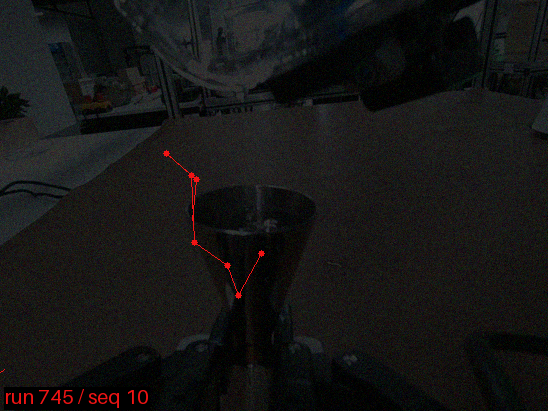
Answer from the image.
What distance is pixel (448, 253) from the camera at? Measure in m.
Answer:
about 0.356 m
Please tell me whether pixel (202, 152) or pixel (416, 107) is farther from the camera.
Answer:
pixel (416, 107)
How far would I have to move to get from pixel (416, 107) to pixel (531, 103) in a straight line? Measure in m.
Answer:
about 0.303 m
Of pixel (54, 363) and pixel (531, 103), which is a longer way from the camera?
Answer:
pixel (531, 103)
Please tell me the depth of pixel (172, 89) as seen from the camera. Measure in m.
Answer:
about 1.232 m
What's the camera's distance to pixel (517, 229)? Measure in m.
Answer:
about 0.382 m
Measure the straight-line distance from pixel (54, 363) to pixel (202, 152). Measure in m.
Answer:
about 0.623 m
